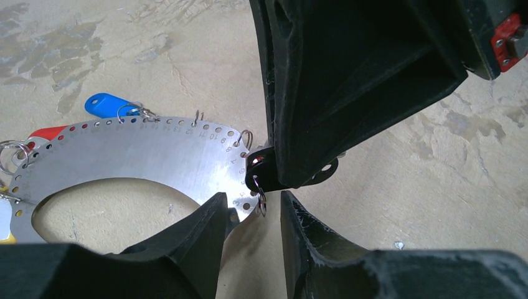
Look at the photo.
I'd like the distance from the camera to the blue plastic key tag at (x=108, y=104). (in mm) No need to be exact. Format: JSON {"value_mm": 211}
Depth-wise, the red plastic key tag at (x=49, y=131) or the flat black plastic key tag at (x=256, y=174): which comes first? Format: JSON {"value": "flat black plastic key tag"}
Need the blue plastic key tag at (x=108, y=104)'s length. (in mm) No need to be exact. Format: JSON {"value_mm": 35}
